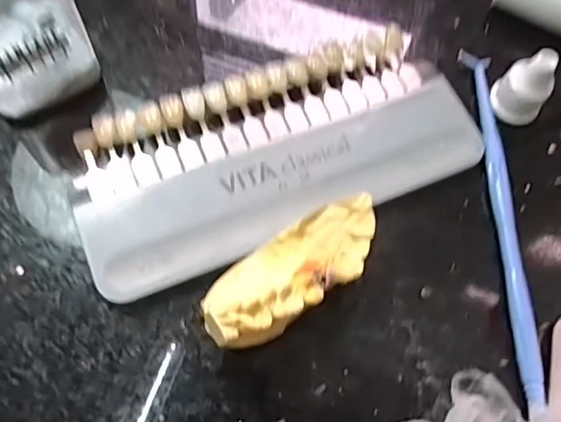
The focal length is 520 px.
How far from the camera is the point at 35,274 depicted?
0.175 meters

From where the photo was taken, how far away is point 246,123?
0.197m

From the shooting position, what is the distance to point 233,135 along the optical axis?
19.5 centimetres

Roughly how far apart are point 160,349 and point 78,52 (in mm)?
109

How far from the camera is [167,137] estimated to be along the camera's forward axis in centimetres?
19.1

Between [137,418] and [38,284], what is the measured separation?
2.19 inches

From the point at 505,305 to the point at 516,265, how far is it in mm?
15

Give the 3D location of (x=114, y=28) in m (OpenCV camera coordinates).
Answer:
(-0.069, -0.075, 0.216)

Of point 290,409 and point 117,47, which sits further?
point 117,47

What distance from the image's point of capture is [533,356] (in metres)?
0.171

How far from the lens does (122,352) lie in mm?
168

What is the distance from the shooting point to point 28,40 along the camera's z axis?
16.9 centimetres

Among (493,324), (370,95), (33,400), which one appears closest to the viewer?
(33,400)

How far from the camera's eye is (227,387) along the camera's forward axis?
0.166m

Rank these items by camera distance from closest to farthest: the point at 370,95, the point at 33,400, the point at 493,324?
the point at 33,400
the point at 493,324
the point at 370,95

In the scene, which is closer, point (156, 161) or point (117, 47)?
point (156, 161)

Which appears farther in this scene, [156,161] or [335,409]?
[156,161]

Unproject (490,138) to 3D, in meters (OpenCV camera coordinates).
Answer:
(0.081, -0.028, 0.201)

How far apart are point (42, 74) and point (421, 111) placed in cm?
13.9

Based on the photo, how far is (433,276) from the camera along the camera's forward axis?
7.25 inches

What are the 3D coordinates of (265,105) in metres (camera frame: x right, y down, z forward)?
(-0.006, -0.040, 0.201)

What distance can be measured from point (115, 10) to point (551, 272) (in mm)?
199

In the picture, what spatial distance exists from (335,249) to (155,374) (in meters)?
0.069
